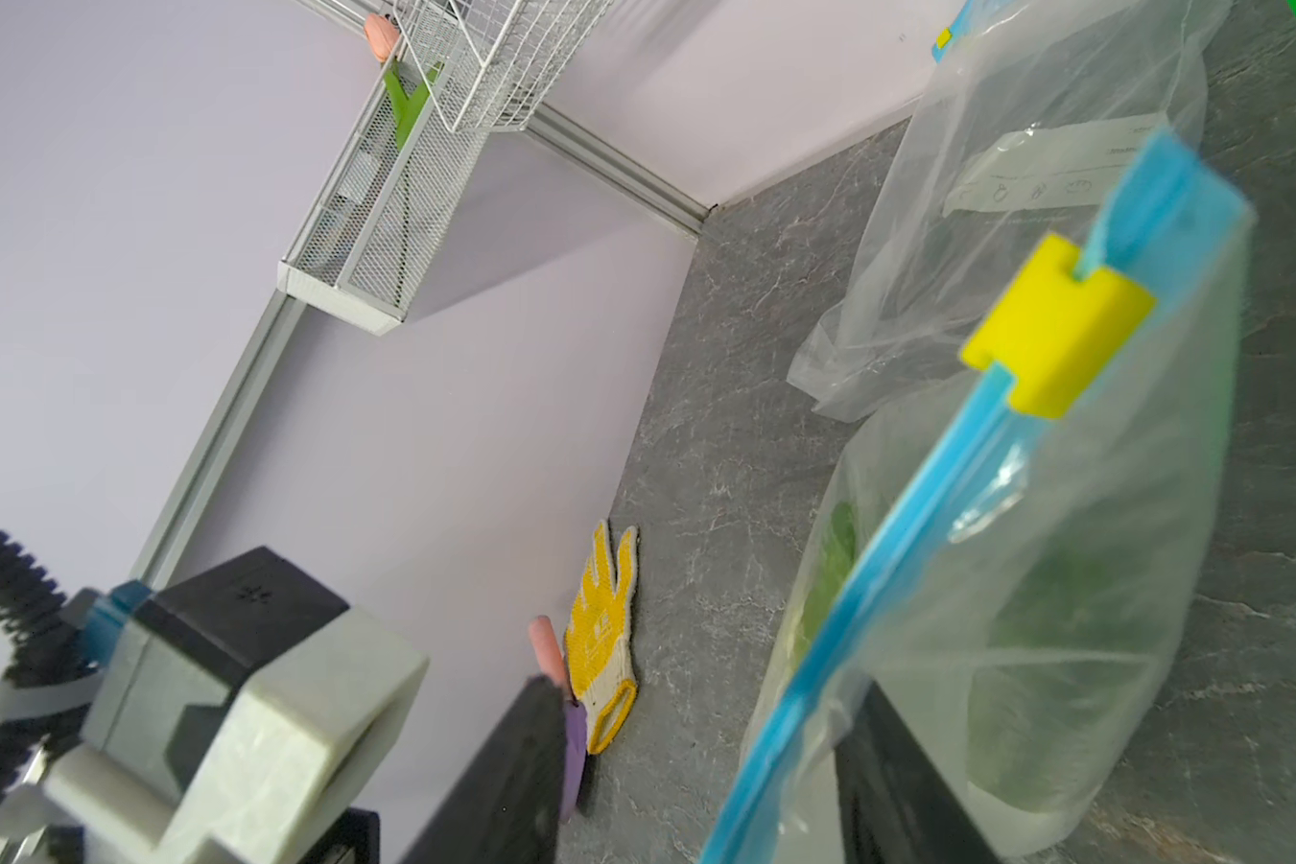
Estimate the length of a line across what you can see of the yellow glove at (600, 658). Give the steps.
Actual size ≈ 21.5 cm
Opposite edges: (600, 523), (600, 751)
Apparent size = 751 − 523 = 228 px
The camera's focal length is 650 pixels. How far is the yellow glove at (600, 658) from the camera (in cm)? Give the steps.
Distance from the camera = focal length × actual size / apparent size = 650 × 21.5 / 228 = 61.3 cm
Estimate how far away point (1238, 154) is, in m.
0.31
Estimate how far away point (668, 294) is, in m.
0.86
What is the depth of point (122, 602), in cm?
13.1
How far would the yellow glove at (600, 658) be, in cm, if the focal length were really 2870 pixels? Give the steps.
Distance from the camera = focal length × actual size / apparent size = 2870 × 21.5 / 228 = 270.6 cm
